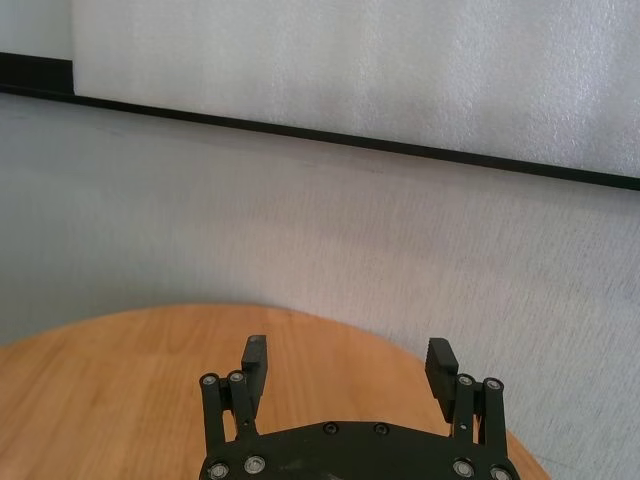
The distance between the lens and the spot at pixel (381, 287) is 50.7 centimeters.
Of the spot at pixel (97, 238) and the spot at pixel (467, 266), the lower depth value goes to the spot at pixel (467, 266).
Looking through the camera, the spot at pixel (338, 390) is about 41.5 centimeters away.
From the camera's viewpoint, the farther of the spot at pixel (182, 237) and the spot at pixel (270, 344) is the spot at pixel (182, 237).
The spot at pixel (401, 176) sits 45.6 centimeters from the camera.
